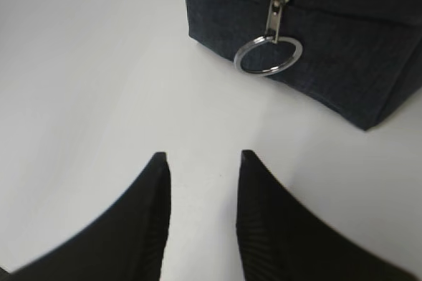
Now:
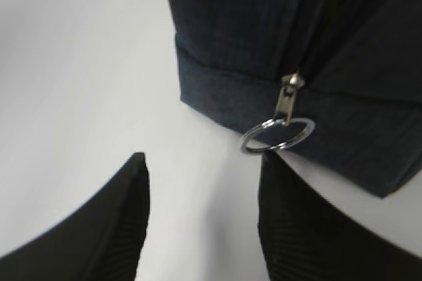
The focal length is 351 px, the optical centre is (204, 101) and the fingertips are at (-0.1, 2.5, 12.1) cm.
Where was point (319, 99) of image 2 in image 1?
[303, 16]
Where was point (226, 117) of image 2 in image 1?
[227, 45]
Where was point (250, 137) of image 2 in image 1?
[244, 58]
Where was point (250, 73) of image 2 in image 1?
out of view
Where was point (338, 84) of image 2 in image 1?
out of view
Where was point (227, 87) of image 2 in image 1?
[225, 5]
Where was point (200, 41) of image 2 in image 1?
out of view
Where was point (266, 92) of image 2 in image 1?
[258, 9]
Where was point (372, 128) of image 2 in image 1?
[350, 49]
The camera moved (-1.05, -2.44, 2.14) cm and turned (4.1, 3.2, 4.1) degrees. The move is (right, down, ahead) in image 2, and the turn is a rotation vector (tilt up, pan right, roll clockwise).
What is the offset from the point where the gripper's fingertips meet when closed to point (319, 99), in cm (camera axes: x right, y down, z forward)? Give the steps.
Match in image 1: (303, 16)
Lens distortion: small
Corrected for the turn = (303, 16) rotated by (-4.1, -3.2, -4.1) degrees = (276, 37)
Parallax in y = 37 - 99 = -62 px
Pixels from centre = 37 - 101 = -64 px
Depth = (focal length · move down - pixels from centre · move ahead) / parallax = (351 · (-2.44) - (-64) · 2.14) / (-62) = (-856.44 - (-136.96)) / (-62) = -719.48 / (-62) = 11.6 cm
Right of the camera = (x - centre x) · depth / focal length = (319 - 204) · 11.6 / 351 = 3.8 cm
Down from the camera = (y - centre y) · depth / focal length = (99 - 101) · 11.6 / 351 = -0.1 cm
From the fingertips = (right, down, depth) - fingertips = (3.8, -0.1, 11.6) - (-0.1, 2.5, 12.1) = (3.9, -2.6, -0.5) cm
Between the fingers? no
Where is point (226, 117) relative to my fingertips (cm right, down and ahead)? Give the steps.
Match in image 1: (227, 45)
Lens distortion: small
Corrected for the turn = (227, 45) rotated by (-4.1, -3.2, -4.1) degrees = (204, 70)
Parallax in y = 70 - 117 = -47 px
Pixels from centre = 70 - 101 = -31 px
Depth = (focal length · move down - pixels from centre · move ahead) / parallax = (351 · (-2.44) - (-31) · 2.14) / (-47) = (-856.44 - (-66.34)) / (-47) = -790.1 / (-47) = 16.8 cm
Right of the camera = (x - centre x) · depth / focal length = (226 - 204) · 16.8 / 351 = 1.1 cm
Down from the camera = (y - centre y) · depth / focal length = (117 - 101) · 16.8 / 351 = 0.8 cm
From the fingertips = (right, down, depth) - fingertips = (1.1, 0.8, 16.8) - (-0.1, 2.5, 12.1) = (1.2, -1.7, 4.7) cm
Between the fingers? no
